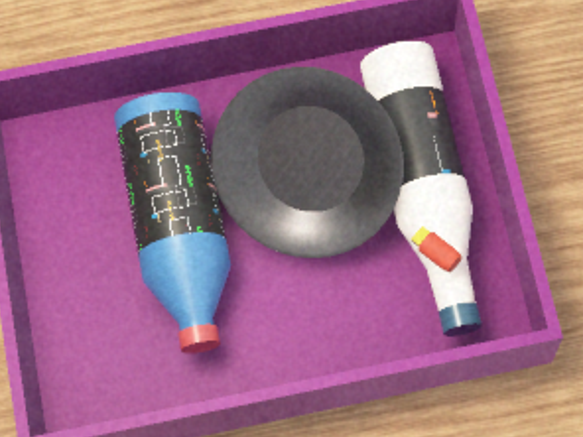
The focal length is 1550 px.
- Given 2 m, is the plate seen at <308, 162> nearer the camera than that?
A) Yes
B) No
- A)
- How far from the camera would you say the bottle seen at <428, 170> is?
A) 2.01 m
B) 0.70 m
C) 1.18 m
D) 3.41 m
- C)
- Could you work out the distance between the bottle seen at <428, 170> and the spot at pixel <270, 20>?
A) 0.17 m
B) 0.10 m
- A)
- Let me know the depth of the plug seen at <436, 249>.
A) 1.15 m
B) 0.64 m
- A)
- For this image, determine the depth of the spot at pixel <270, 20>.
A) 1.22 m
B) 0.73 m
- A)
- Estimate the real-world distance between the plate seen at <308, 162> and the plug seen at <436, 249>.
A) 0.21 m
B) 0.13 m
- B)
